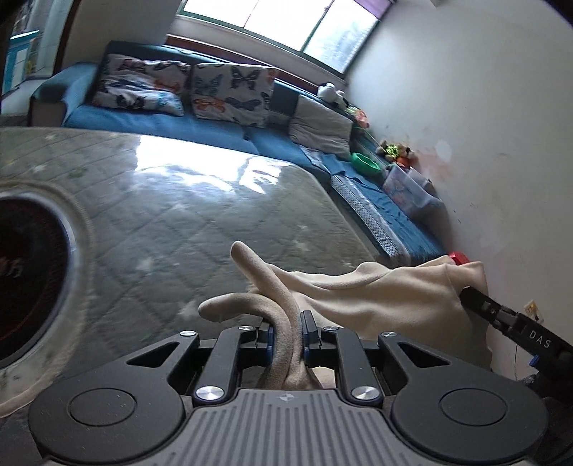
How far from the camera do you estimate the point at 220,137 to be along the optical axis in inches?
55.28

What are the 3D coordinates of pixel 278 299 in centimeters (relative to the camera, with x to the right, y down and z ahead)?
(-0.6, 2.7, 15.2)

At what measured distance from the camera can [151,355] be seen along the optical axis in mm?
78

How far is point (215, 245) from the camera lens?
0.33 metres

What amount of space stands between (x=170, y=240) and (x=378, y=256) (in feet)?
4.44

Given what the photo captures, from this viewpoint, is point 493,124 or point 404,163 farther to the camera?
point 404,163

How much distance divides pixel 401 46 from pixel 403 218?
1971 mm

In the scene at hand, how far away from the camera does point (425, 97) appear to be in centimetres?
186.8

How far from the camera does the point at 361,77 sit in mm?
2472

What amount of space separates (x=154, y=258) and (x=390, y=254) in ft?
4.39

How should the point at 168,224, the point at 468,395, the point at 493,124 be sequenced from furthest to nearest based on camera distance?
the point at 493,124, the point at 168,224, the point at 468,395

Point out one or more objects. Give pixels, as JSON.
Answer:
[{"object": "beige garment", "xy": [387, 298]}]

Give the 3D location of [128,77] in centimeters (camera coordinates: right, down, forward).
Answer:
(-100.2, -109.1, 116.3)

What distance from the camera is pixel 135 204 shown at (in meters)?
0.31

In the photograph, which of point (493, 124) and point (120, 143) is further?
point (493, 124)

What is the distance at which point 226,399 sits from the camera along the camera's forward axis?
61mm

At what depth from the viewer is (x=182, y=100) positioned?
150.4 centimetres

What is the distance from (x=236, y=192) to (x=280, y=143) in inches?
58.97
